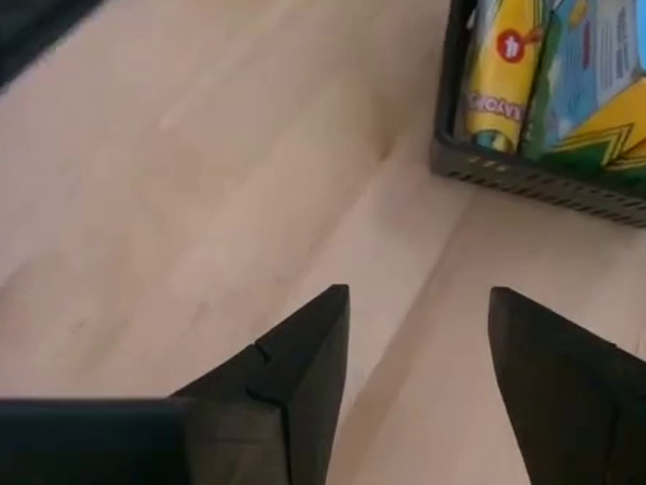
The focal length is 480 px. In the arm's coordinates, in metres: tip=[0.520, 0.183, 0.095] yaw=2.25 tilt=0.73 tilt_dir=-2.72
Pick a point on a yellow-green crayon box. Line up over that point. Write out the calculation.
Yellow-green crayon box: at (618, 65)
Where the gripper would land: (354, 344)
Offset right in the picture ≈ 0.073 m
Offset up in the picture ≈ 0.086 m
Picture right, in the arm's axes = (cos(yaw), sin(yaw)) = (cos(2.25), sin(2.25)) = (-0.628, 0.778)
Picture up, in the arm's axes = (-sin(yaw), cos(yaw)) = (-0.778, -0.628)
Move = offset right × picture right + offset up × picture up = 0.073 × (-0.628, 0.778) + 0.086 × (-0.778, -0.628) = (-0.113, 0.003) m
Target = tip + move = (0.520, 0.183) + (-0.113, 0.003) = (0.407, 0.186) m
Distance to move = √((-0.113)² + 0.003²) = 0.113 m
Already lined up (within 0.02 m)? 0.113 ≥ 0.02, so no
